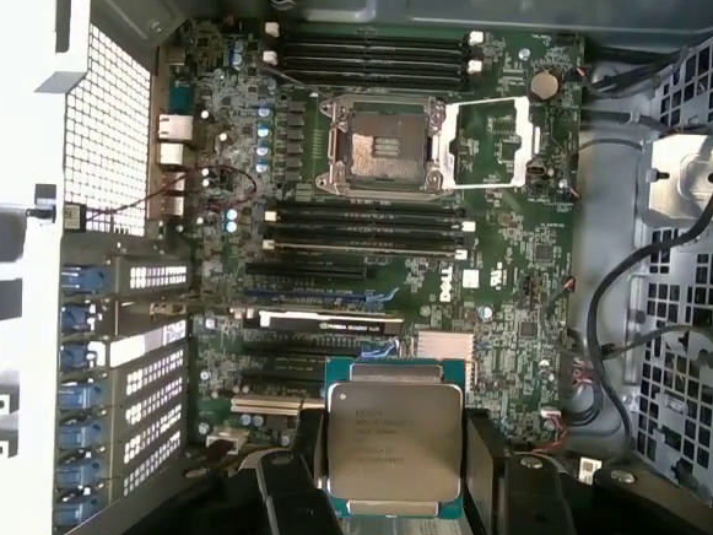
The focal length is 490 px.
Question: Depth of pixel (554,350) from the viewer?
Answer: Pixel (554,350) sits about 14.5 in away.

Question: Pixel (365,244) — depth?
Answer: Pixel (365,244) sits about 14.3 in away.

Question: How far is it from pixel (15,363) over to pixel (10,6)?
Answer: 11.4 in or so.

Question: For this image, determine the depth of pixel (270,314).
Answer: About 11.8 in.

